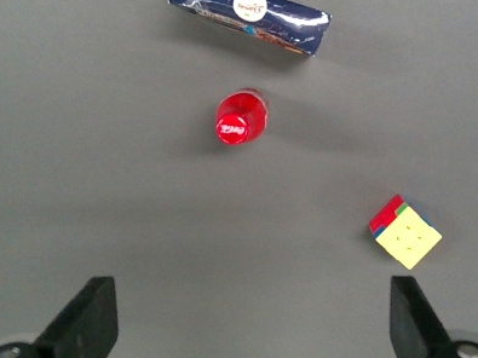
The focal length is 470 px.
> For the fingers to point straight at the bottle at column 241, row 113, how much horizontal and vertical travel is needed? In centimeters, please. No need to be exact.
2 centimetres left and 3 centimetres up
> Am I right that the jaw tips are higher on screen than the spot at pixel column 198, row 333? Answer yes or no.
yes
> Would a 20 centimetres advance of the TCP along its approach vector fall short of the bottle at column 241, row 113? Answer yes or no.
yes
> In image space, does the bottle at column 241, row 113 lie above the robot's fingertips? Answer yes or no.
yes
